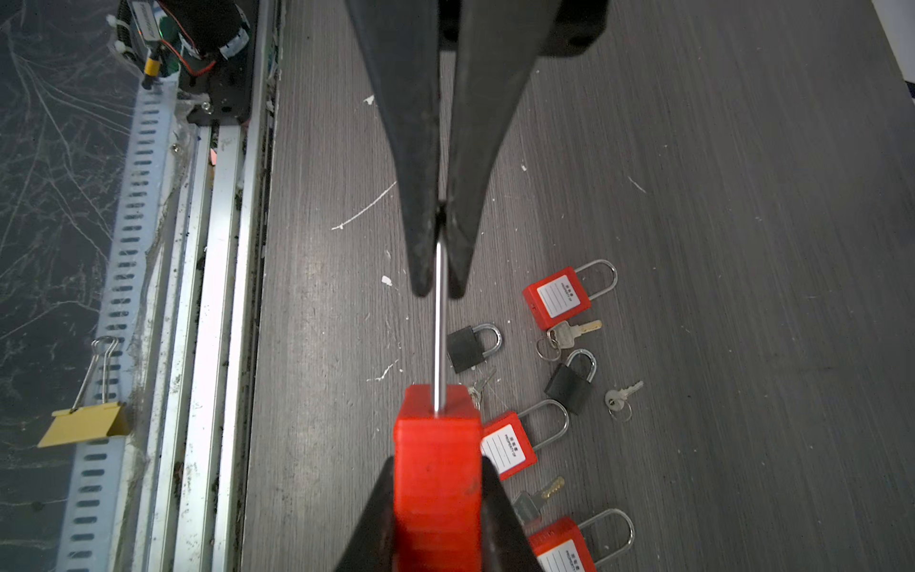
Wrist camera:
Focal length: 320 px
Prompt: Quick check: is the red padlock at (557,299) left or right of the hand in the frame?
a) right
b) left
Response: a

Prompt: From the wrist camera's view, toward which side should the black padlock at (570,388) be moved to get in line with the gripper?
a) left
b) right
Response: a

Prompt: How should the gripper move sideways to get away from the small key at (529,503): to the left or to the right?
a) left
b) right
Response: a

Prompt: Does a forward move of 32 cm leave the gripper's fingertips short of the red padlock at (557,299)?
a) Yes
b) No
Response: b

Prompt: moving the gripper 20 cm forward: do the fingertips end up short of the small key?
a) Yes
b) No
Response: b

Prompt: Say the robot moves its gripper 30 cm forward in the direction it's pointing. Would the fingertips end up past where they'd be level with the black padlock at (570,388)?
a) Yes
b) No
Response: a

